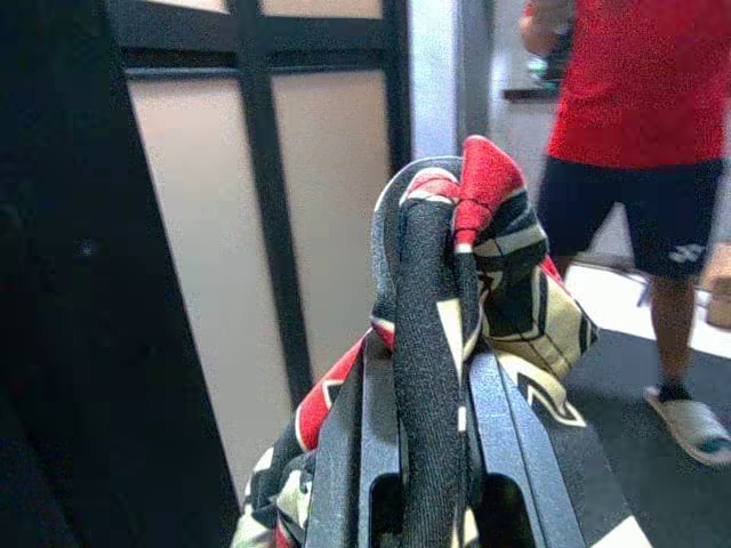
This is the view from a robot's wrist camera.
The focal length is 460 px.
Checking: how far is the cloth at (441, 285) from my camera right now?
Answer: Approx. 7.9 cm
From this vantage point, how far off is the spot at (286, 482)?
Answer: Approx. 11.1 cm
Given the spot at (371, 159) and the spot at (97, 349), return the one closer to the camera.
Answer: The spot at (97, 349)
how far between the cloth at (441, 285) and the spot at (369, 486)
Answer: Approx. 3.4 cm
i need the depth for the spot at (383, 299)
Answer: Approx. 8.5 cm
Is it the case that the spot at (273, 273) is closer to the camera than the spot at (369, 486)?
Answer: No
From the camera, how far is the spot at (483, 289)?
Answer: Approx. 10.3 cm
